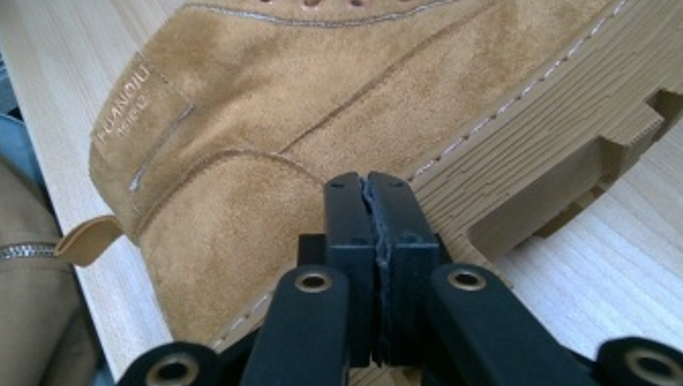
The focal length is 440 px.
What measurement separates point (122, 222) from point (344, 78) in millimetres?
94

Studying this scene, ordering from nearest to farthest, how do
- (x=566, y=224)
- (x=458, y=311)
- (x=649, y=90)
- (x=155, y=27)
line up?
(x=458, y=311), (x=649, y=90), (x=566, y=224), (x=155, y=27)

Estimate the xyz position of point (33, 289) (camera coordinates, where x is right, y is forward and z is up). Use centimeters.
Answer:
(-16.1, 22.6, -5.1)

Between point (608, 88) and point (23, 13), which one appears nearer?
point (608, 88)

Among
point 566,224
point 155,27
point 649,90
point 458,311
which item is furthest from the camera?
point 155,27

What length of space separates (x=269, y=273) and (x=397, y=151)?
0.048 m

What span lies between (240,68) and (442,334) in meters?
0.111

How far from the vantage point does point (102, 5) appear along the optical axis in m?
0.306

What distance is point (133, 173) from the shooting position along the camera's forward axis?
0.143 m

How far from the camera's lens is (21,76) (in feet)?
0.922

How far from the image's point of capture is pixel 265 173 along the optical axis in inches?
4.97

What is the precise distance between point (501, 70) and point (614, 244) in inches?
4.62

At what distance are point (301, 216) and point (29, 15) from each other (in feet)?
1.048

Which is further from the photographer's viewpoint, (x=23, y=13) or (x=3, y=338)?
(x=23, y=13)

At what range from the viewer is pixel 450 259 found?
0.279 ft

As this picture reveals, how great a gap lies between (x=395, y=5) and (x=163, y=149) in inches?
3.62

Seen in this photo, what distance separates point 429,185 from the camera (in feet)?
0.379

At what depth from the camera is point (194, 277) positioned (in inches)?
4.97

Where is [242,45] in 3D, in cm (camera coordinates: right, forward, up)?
(-3.3, 14.5, 4.9)

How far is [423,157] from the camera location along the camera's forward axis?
120mm

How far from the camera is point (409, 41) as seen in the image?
0.136 meters

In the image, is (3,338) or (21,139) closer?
(3,338)

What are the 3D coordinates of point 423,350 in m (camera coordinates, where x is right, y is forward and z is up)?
(0.014, 0.078, -0.027)
